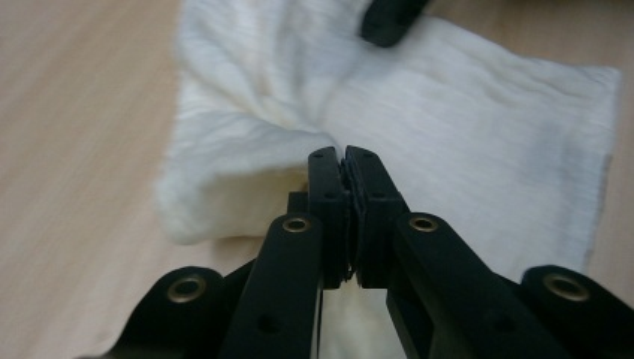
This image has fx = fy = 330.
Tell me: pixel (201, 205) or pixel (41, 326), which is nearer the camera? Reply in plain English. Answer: Should be pixel (201, 205).
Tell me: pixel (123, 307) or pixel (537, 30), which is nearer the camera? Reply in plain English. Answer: Should be pixel (123, 307).
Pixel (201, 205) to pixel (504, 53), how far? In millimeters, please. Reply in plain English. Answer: Approximately 192mm.
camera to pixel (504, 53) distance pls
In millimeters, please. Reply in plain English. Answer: It's 193mm away.
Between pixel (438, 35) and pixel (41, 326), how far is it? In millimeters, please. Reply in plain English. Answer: It comes to 263mm.
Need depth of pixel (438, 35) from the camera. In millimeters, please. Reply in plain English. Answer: Maybe 199mm.
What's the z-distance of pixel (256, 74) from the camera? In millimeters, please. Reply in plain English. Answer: 189mm from the camera.
